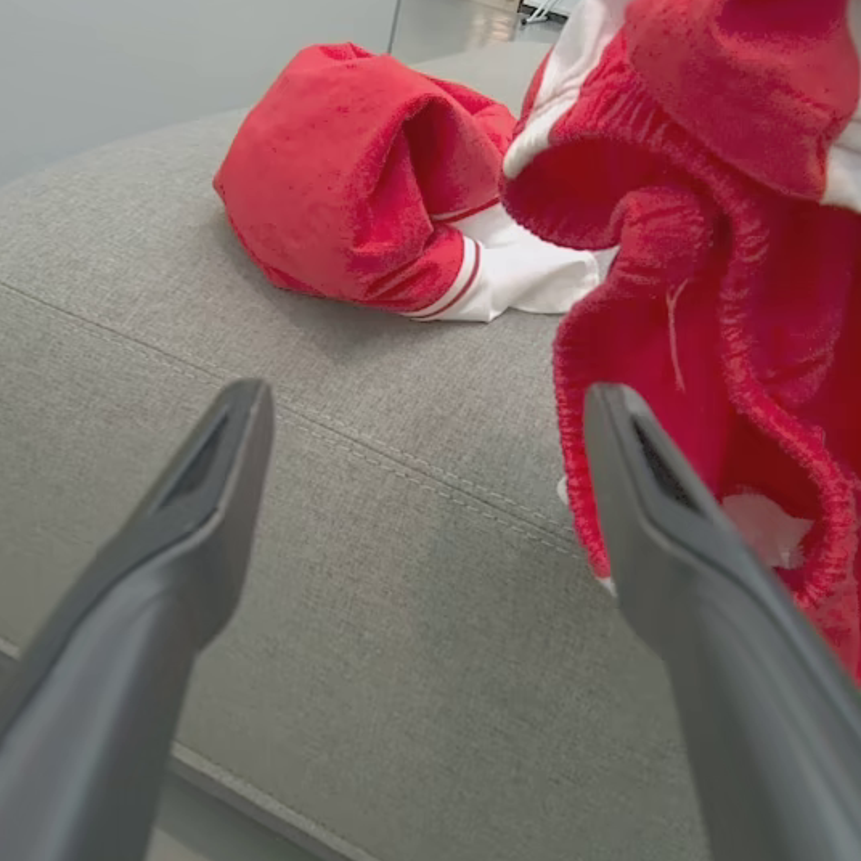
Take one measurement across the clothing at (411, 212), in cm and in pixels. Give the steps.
True size ≈ 9.4 cm
Edges: (381, 309), (452, 84)
Apparent size = √((452 − 381)² + (309 − 84)²) = 236 px
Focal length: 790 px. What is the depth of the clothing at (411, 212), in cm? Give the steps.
Distance = focal length × true size ÷ apparent size = 790 × 9.4 ÷ 236 = 31.5 cm
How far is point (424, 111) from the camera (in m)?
0.306
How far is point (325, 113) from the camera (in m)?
0.318
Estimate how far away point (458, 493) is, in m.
0.312
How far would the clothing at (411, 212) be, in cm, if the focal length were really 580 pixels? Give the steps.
Distance = focal length × true size ÷ apparent size = 580 × 9.4 ÷ 236 = 23.1 cm
